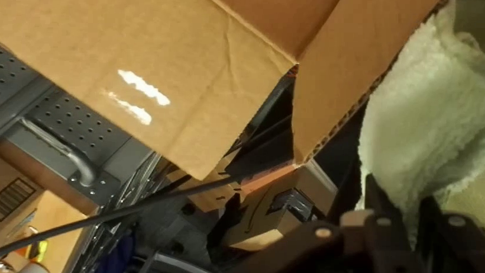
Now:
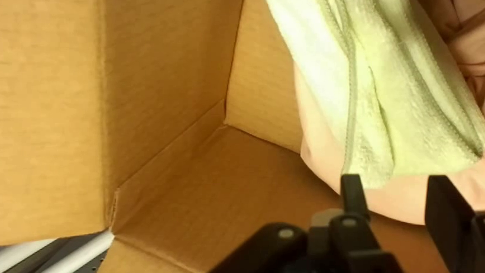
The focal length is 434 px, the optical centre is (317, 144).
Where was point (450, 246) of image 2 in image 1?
on the gripper
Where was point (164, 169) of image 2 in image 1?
out of view
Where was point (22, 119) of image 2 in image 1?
out of view
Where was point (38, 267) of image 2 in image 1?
out of view
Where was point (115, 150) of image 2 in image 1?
out of view
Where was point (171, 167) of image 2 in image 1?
out of view
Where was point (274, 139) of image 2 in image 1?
out of view
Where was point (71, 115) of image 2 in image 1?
out of view
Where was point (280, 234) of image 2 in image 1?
on the gripper
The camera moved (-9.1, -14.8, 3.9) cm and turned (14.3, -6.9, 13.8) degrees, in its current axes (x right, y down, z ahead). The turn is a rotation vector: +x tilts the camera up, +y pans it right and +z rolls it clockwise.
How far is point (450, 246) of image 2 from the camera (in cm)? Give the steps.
Same point in image 1: it moves with the camera, so can't triangulate
Estimated depth ≈ 14.3 cm
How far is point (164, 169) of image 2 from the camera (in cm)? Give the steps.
Same point in image 1: out of view, so can't triangulate
Estimated depth ≈ 33.8 cm
